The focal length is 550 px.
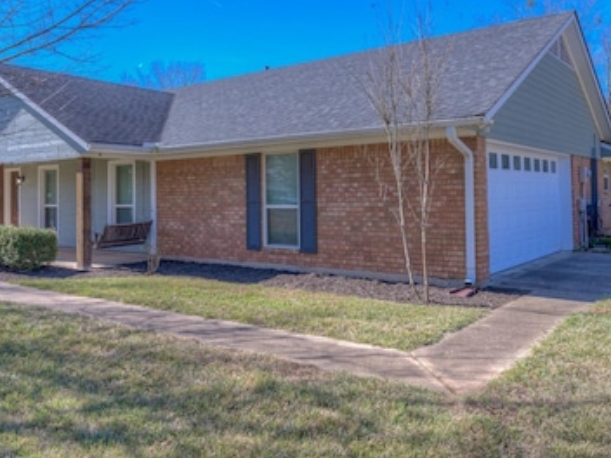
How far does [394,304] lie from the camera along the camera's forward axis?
7.93m

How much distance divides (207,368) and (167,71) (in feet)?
97.7

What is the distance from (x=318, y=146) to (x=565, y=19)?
6.27 m

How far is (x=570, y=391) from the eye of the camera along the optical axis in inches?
181

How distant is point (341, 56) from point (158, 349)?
10.3m

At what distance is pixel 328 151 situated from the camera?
33.5 ft

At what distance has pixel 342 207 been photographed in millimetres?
10179

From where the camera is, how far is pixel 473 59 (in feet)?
35.6

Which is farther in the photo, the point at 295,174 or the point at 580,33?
the point at 580,33

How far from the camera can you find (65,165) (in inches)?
586

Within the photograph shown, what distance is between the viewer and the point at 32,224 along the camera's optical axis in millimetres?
16044

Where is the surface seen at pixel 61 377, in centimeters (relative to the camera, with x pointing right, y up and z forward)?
(-215, -129, 484)

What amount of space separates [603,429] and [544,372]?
3.72ft

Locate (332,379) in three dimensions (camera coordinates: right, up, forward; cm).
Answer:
(22, -126, 481)

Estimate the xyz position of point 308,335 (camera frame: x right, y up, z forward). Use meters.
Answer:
(0.02, -1.18, 6.28)

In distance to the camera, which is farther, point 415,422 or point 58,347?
point 58,347

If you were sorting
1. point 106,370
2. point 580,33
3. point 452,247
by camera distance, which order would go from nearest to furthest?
point 106,370, point 452,247, point 580,33

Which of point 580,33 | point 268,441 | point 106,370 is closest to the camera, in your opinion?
point 268,441

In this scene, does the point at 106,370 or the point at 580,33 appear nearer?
the point at 106,370

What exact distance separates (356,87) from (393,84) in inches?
122

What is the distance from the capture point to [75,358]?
17.5ft

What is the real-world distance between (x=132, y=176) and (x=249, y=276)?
509cm

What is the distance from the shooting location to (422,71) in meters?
8.84
